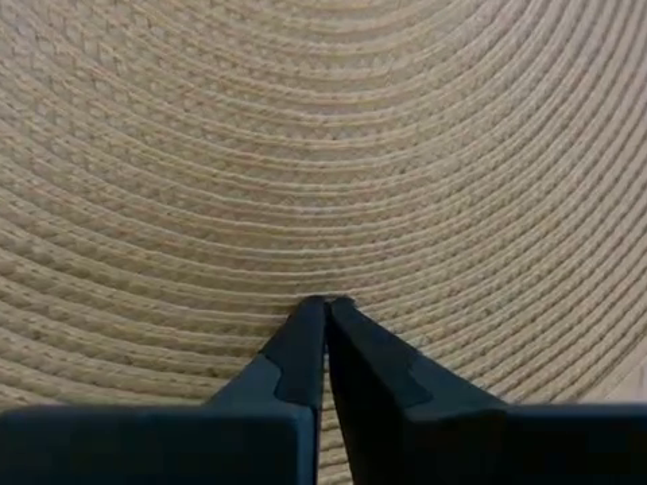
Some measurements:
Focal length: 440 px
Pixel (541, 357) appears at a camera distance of 13 cm.
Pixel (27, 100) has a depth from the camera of 8 cm.
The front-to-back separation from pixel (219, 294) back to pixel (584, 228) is 3 cm.
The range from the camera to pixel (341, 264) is 11 cm.
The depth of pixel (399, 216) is 11 cm.
